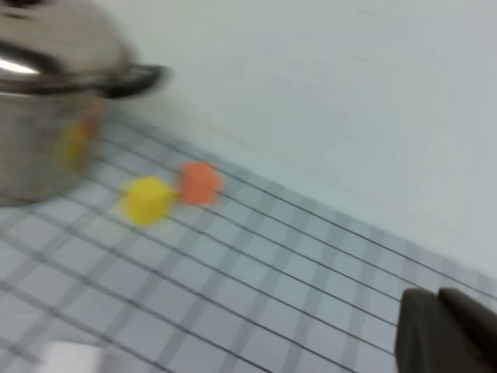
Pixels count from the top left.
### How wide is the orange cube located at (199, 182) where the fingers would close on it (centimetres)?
I'd estimate 4.5 centimetres.

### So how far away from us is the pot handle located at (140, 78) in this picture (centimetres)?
About 43.6 centimetres.

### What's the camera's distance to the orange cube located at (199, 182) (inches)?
About 20.4 inches from the camera.

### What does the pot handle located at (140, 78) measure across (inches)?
Close to 0.9 inches.

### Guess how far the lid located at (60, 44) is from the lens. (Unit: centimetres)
Approximately 39.8 centimetres.

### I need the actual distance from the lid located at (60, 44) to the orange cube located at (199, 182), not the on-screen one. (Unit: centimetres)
Roughly 19.6 centimetres.

